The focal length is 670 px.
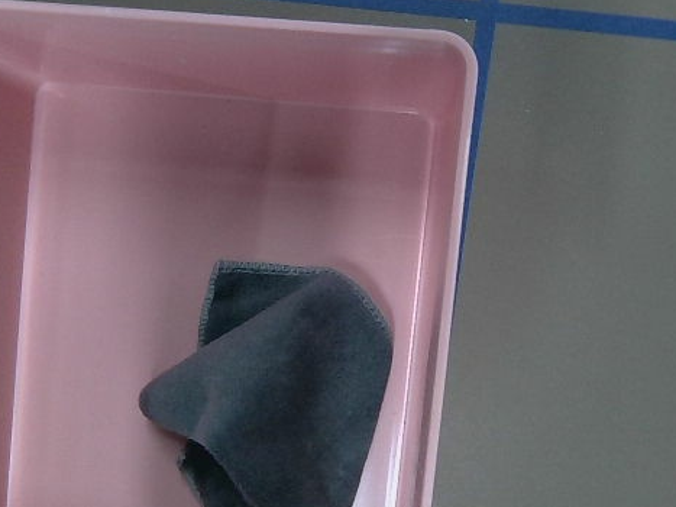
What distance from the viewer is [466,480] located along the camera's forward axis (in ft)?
1.193

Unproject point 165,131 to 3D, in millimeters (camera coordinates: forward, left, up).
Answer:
(374, 95, 67)

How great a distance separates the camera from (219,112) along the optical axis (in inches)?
14.62

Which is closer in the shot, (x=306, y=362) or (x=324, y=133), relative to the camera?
(x=306, y=362)

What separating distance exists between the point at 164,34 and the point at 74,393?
0.209 meters

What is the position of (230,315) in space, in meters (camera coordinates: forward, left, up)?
(0.372, 0.059, -0.034)

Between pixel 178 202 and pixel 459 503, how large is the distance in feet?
0.749

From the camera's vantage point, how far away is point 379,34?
265 mm

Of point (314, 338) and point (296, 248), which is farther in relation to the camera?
point (296, 248)

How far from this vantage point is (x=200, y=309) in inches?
14.73

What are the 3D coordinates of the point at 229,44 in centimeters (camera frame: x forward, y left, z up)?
(29.4, 4.7, 9.0)

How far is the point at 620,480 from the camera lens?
355 millimetres

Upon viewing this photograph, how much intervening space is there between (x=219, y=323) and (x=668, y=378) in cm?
24.5

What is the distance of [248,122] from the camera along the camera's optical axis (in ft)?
1.213

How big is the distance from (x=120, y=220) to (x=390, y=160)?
153mm

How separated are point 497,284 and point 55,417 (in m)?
0.260

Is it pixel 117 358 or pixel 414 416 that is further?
pixel 117 358

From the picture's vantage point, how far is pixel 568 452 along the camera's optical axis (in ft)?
1.173

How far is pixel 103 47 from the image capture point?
0.314m

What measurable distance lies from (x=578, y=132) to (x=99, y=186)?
0.263m

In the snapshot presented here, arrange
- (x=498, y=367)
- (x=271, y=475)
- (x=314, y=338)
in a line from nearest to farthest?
(x=271, y=475) < (x=314, y=338) < (x=498, y=367)

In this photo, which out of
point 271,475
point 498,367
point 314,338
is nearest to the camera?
point 271,475

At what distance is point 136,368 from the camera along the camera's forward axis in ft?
1.238
